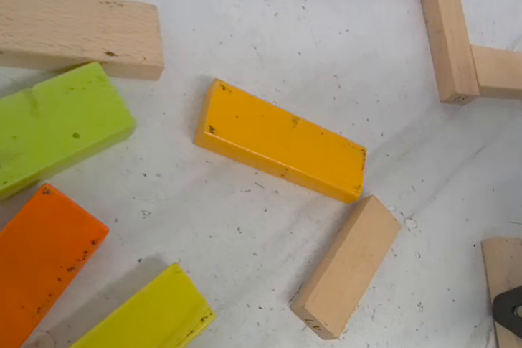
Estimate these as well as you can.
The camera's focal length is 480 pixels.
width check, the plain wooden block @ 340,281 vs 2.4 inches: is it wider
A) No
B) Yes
A
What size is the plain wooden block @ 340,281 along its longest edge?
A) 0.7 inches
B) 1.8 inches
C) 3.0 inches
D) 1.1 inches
C
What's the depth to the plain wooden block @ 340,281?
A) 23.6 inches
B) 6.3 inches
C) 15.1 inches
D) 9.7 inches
D
